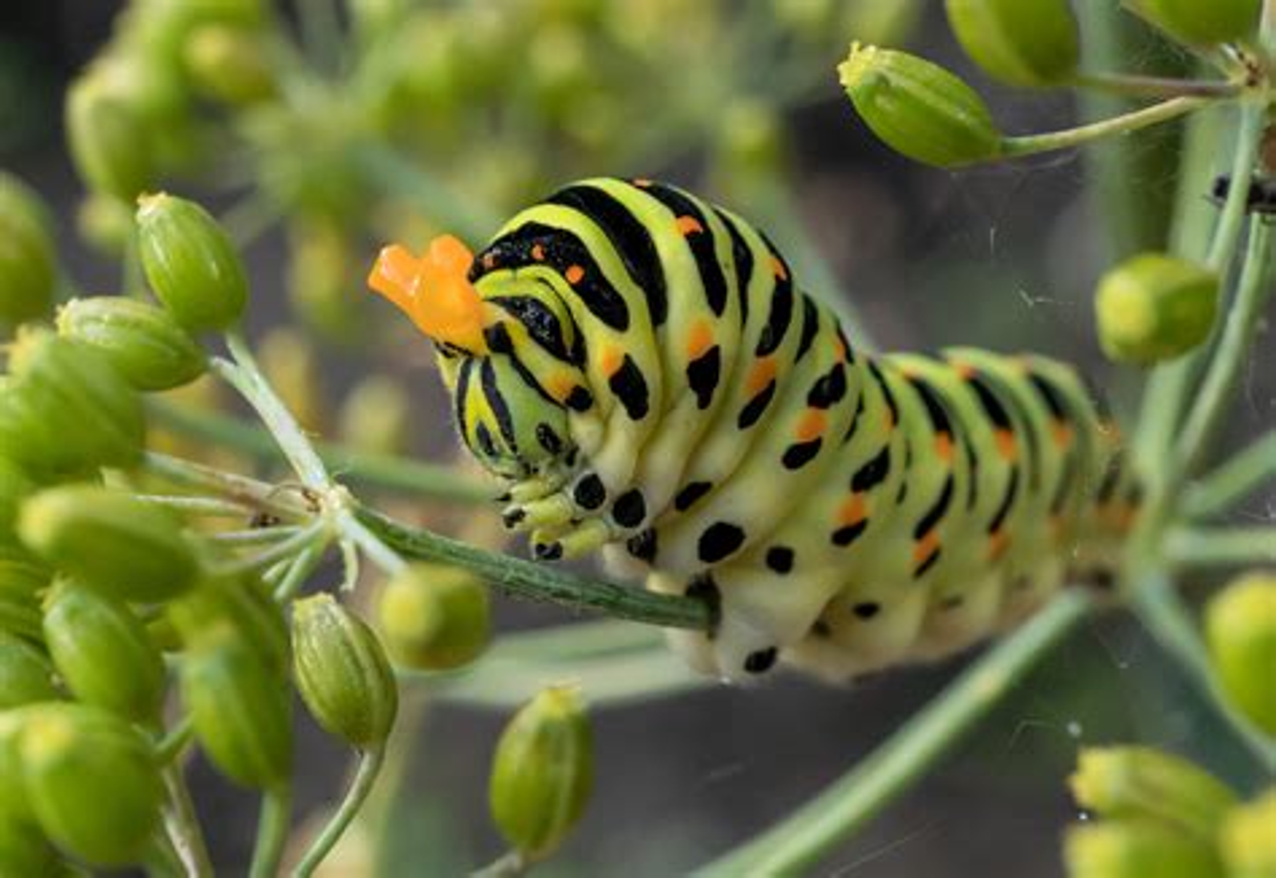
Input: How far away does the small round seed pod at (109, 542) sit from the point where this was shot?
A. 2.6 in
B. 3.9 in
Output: B
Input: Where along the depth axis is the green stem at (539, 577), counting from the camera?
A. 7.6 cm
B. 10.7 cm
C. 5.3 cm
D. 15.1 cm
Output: B
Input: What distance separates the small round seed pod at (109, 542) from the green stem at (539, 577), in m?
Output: 0.015 m.
